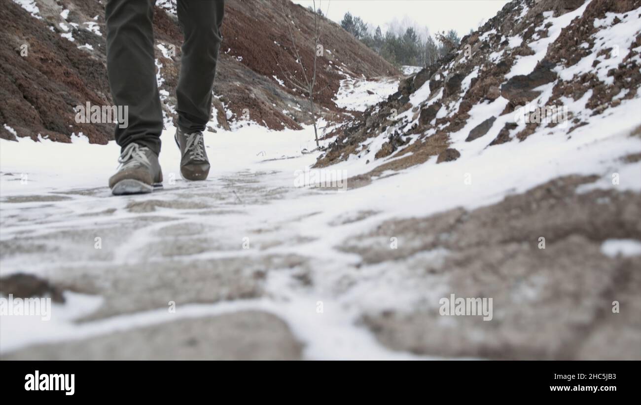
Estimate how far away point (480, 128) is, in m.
2.648
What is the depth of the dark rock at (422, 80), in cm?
480.9
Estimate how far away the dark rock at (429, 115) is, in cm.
342.6
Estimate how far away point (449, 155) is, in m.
2.281
